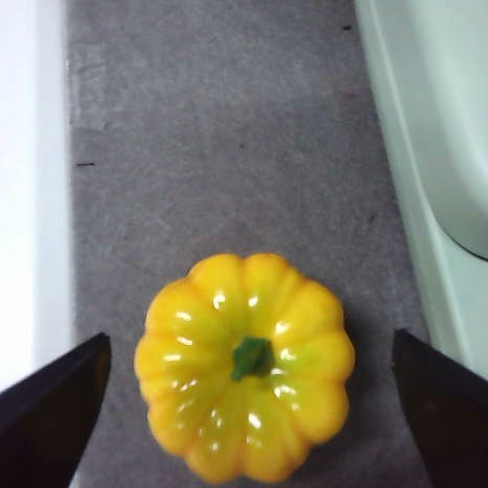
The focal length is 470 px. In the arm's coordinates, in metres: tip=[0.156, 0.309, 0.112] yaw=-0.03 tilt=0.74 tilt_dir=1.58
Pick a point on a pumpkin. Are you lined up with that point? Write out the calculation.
Pumpkin: at (245, 365)
Going straight down, the gripper lands at: (255, 361)
Error right in the picture ~ -0.003 m
Error up in the picture ~ -0.002 m
Picture right, in the arm's axes = (cos(yaw), sin(yaw)) = (cos(-0.03), sin(-0.03)) = (1.000, -0.030)
Picture up, in the arm's axes = (-sin(yaw), cos(yaw)) = (0.030, 1.000)
Move = error right * picture right + error up * picture up = -0.003 * (1.000, -0.030) + (-0.002) * (0.030, 1.000) = (-0.003, -0.002) m
Target = tip + move = (0.156, 0.309) + (-0.003, -0.002) = (0.153, 0.307) m
Length of the move = sqrt((-0.003)**2 + (-0.002)**2) = 0.004 m
Lined up (within 0.02 m)? 0.004 < 0.02, so yes
